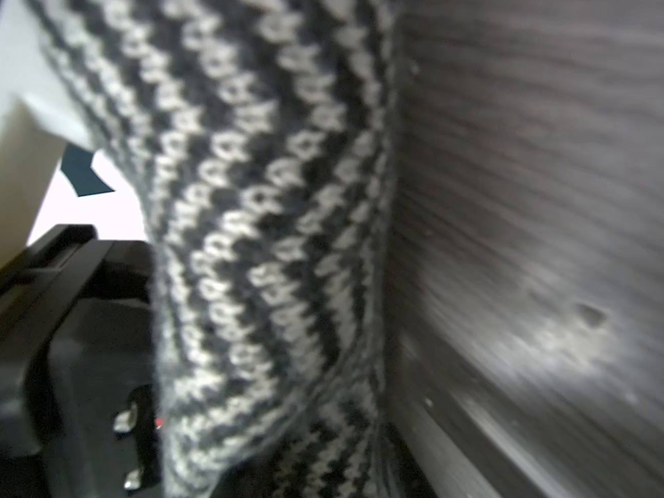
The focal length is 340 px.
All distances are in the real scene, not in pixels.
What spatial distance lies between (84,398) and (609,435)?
0.108m

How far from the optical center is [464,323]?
0.263 ft

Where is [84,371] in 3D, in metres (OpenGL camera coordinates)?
(-0.057, -0.026, -0.079)

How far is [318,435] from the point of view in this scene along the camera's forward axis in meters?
0.069

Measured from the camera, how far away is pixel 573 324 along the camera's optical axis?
5.8 centimetres

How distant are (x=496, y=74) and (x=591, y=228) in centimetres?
2.7

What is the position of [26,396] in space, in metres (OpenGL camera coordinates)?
(-0.065, -0.029, -0.074)

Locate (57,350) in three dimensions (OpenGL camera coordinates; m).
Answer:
(-0.063, -0.022, -0.079)

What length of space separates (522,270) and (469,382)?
36mm

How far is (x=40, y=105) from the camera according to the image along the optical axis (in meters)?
0.068

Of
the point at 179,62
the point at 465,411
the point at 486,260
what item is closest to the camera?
the point at 179,62

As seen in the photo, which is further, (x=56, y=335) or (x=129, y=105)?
(x=56, y=335)

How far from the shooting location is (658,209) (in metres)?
0.045

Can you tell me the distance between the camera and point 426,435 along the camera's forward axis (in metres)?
0.108

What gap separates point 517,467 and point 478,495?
2.1cm

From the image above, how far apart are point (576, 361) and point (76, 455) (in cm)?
11.3

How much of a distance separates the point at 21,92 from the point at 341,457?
0.298 feet

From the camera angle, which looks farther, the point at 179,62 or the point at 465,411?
the point at 465,411

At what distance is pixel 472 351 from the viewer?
0.267 feet

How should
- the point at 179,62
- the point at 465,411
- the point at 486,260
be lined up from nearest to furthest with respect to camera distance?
the point at 179,62 → the point at 486,260 → the point at 465,411

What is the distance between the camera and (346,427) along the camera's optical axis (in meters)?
0.070

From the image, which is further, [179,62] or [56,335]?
[56,335]

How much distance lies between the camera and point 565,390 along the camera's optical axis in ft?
0.209
